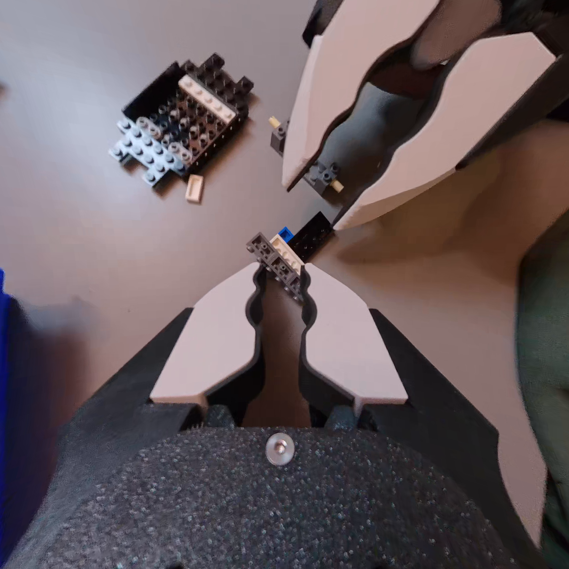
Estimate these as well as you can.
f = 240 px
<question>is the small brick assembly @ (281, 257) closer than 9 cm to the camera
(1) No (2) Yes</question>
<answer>(1) No</answer>
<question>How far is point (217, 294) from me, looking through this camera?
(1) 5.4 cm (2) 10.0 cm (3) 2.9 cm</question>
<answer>(2) 10.0 cm</answer>
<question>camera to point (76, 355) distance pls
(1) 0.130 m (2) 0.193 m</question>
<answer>(1) 0.130 m</answer>
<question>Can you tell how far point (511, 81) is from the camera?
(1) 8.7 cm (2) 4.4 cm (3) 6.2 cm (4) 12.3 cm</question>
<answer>(1) 8.7 cm</answer>
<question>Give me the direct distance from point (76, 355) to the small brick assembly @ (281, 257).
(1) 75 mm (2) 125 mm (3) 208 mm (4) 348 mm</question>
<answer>(2) 125 mm</answer>
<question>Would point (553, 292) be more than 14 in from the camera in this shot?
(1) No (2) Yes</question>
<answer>(1) No</answer>
